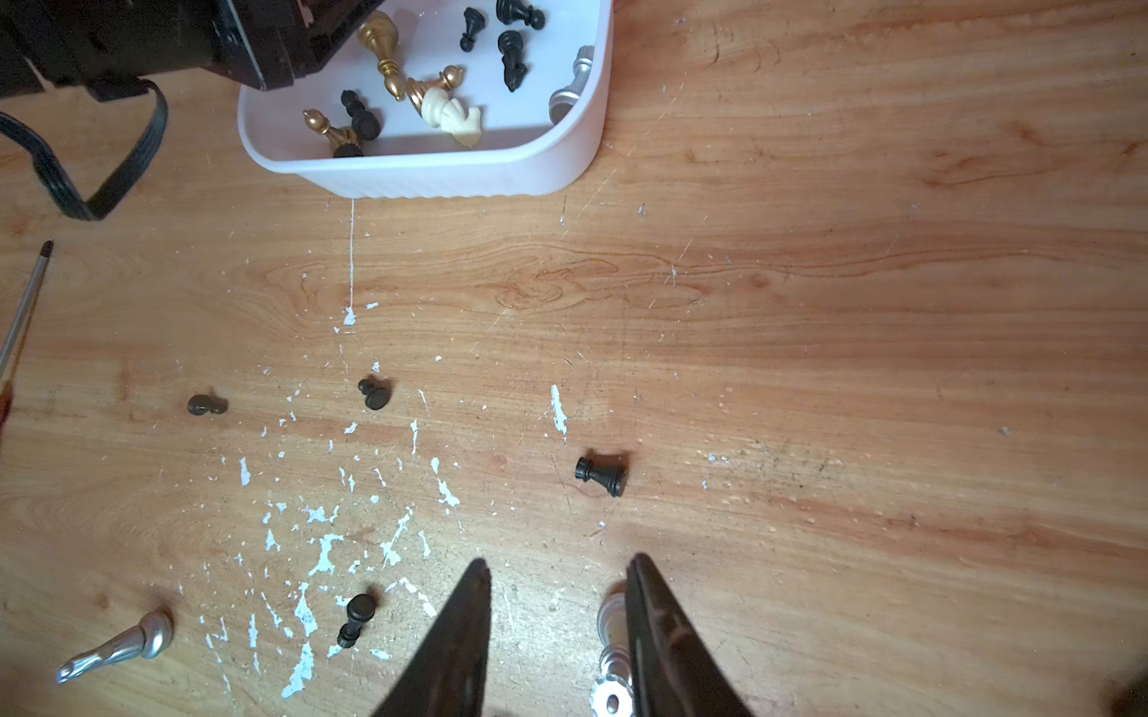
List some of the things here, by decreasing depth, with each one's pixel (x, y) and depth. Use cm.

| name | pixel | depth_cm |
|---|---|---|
| black chess piece | [199, 404] | 31.6 |
| gold chess piece | [345, 141] | 30.4 |
| silver chess piece | [153, 633] | 30.1 |
| black chess piece | [365, 123] | 30.1 |
| gold chess piece | [378, 34] | 29.8 |
| gold chess piece | [451, 77] | 28.9 |
| white chess knight | [439, 110] | 27.7 |
| black chess piece | [376, 394] | 27.4 |
| black chess piece | [510, 43] | 27.3 |
| black chess piece | [360, 609] | 25.7 |
| silver chess piece | [562, 101] | 24.3 |
| black chess piece | [611, 478] | 22.2 |
| white plastic container | [519, 151] | 20.5 |

